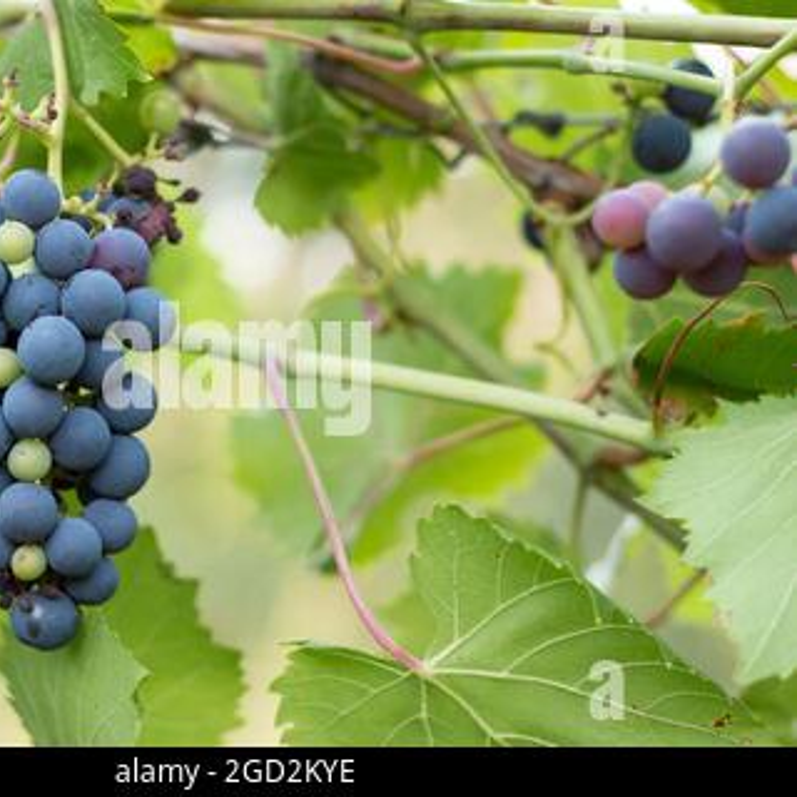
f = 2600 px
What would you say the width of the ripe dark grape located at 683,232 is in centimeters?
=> 1.7 centimeters
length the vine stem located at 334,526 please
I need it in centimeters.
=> 8.6 centimeters
